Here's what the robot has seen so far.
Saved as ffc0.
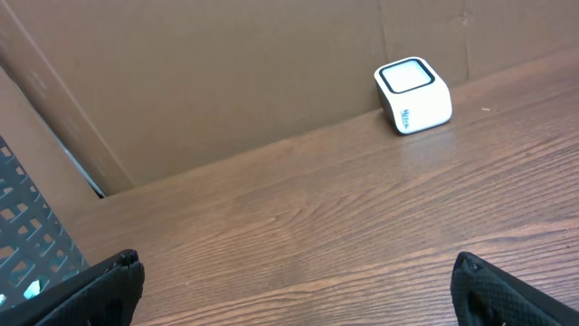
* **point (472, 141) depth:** 409 millimetres
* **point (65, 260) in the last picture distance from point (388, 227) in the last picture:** 359 millimetres
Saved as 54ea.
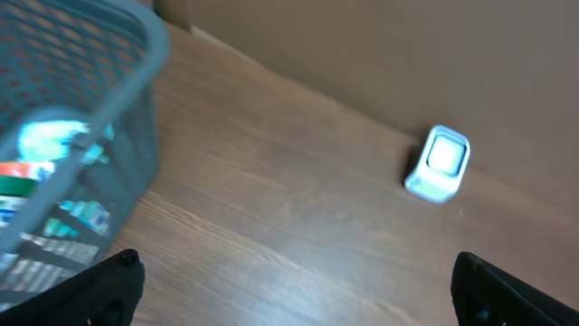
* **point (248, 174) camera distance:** 559 millimetres
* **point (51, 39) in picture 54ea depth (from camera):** 373 millimetres
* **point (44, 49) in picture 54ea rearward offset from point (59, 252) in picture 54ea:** 102 millimetres
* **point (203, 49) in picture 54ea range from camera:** 677 millimetres
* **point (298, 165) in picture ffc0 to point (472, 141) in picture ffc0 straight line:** 266 millimetres
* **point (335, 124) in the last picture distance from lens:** 659 millimetres
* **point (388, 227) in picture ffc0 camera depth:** 329 millimetres
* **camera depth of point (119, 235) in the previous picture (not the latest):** 515 millimetres
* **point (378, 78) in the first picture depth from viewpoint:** 514 millimetres
